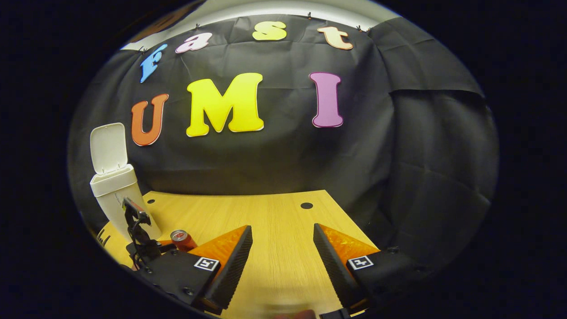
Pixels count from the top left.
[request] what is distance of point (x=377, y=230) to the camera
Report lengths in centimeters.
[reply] Maybe 76.9 cm.
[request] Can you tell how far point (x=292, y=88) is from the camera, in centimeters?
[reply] Close to 59.5 cm.
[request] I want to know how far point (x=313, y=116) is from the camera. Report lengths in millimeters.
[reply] Point (x=313, y=116) sits about 633 mm away.
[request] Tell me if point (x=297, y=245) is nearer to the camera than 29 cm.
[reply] nope
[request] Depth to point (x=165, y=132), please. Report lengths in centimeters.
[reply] Around 54.0 cm.
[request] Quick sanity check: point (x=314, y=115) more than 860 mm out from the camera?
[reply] nope
